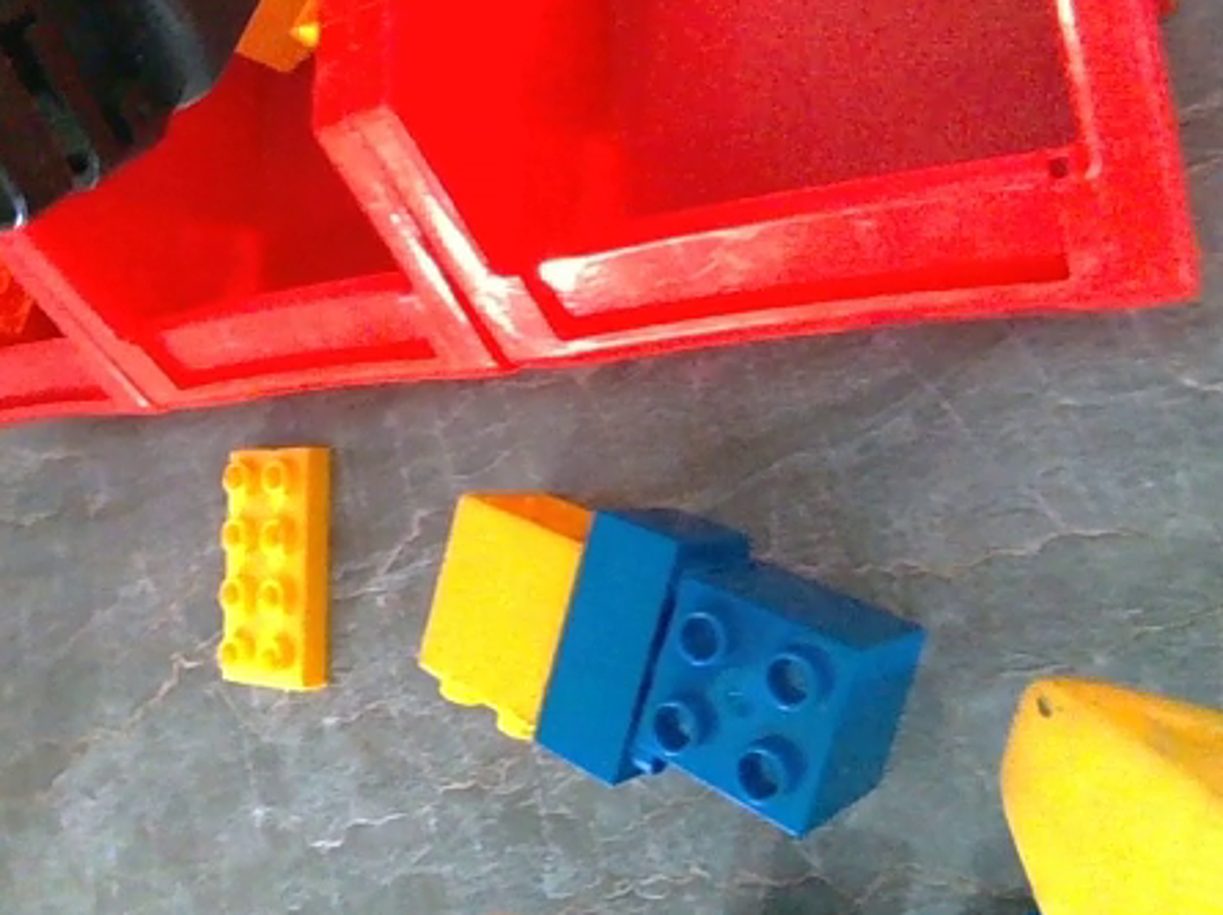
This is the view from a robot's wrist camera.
If the yellow lego located at x=278, y=487 slides left in the image, does the sideways gap between it and the blue brick located at x=779, y=680 get smaller?
Answer: No
Is the horizontal gap from the yellow lego located at x=278, y=487 to the right edge bigger than half the image width?
Answer: Yes
A gripper starting at the camera moves straight at a fixed speed. Which of the yellow lego located at x=278, y=487 or the blue brick located at x=779, y=680 takes less time to reach?
Answer: The blue brick
Suppose a sound pulse were emitted from the camera. Which would it hit sooner, the yellow lego located at x=278, y=487 or the blue brick located at x=779, y=680?
Answer: The blue brick
